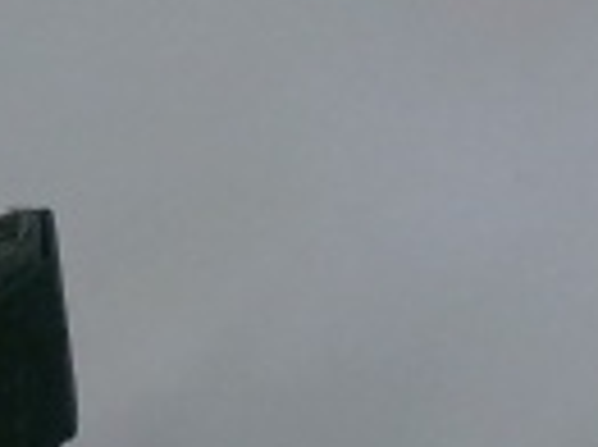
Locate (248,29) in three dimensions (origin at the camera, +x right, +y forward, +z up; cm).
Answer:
(-1.5, 32.6, 6.3)

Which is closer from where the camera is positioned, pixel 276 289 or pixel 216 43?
pixel 276 289

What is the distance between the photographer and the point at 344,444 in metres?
0.22

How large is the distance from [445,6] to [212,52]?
0.260 ft

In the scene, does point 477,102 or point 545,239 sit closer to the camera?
point 545,239

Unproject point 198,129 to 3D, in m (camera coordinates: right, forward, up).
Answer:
(-0.027, 0.295, 0.027)

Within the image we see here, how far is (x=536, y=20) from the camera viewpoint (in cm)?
32.4

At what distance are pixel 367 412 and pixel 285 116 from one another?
0.10 m

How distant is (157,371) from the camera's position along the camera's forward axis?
0.24m

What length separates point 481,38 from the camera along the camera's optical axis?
1.046ft

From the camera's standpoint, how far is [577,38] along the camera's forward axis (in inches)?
12.50

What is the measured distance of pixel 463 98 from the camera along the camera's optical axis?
0.30 meters

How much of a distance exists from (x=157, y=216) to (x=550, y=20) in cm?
14.7

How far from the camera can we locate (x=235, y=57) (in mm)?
316

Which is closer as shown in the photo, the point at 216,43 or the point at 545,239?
the point at 545,239

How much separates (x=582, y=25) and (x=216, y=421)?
183 mm

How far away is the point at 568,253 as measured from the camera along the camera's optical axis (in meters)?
0.26

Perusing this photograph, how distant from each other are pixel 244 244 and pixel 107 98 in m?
0.07

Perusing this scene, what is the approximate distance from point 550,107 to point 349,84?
6.2 centimetres

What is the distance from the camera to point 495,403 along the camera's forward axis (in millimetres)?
229

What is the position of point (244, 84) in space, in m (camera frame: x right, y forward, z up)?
(-0.015, 0.307, 0.043)
